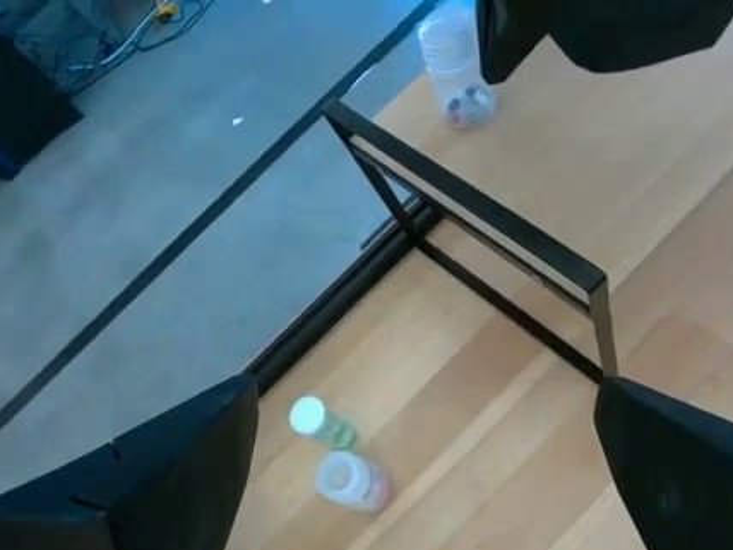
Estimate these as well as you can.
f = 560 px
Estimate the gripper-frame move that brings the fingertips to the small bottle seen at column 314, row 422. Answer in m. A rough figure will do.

left 0.05; down 0.14; forward 0.23

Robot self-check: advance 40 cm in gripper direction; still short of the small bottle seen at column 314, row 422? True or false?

false

